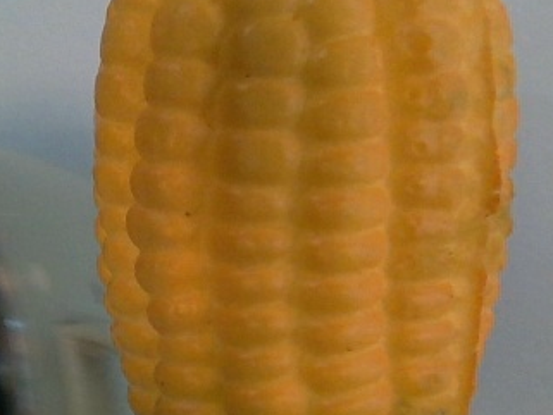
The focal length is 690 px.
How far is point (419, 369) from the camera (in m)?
0.069
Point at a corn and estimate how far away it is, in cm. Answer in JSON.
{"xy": [309, 105], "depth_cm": 6.4}
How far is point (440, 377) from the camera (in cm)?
7.0
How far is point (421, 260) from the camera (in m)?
0.067
